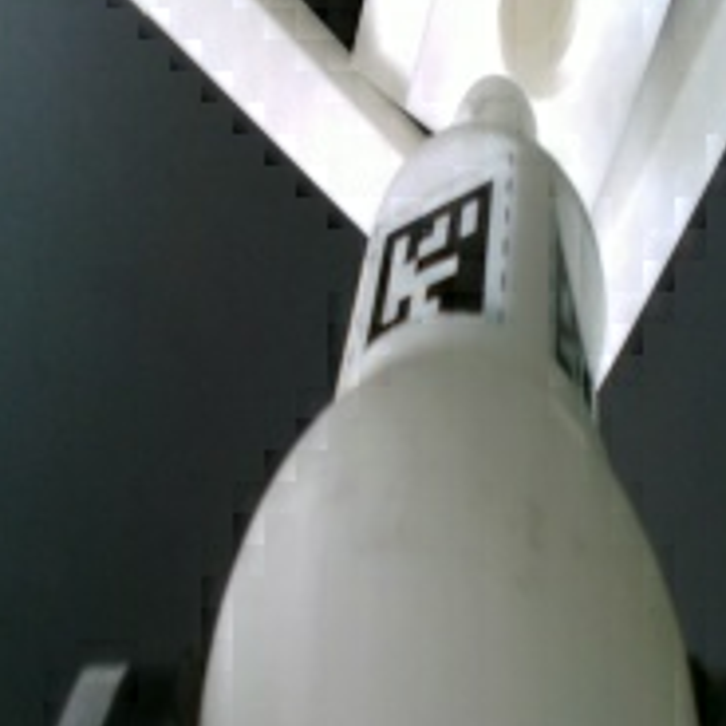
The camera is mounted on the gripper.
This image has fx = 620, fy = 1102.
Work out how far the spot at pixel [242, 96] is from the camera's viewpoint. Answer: 20.6 cm.
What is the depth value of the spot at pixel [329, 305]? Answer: 25.9 cm.
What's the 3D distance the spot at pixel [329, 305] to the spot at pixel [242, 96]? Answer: 6.8 cm.
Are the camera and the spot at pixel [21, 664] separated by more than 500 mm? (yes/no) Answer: No.
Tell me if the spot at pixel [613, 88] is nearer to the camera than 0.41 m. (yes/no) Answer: Yes.
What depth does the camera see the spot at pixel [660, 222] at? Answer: 20.7 cm.
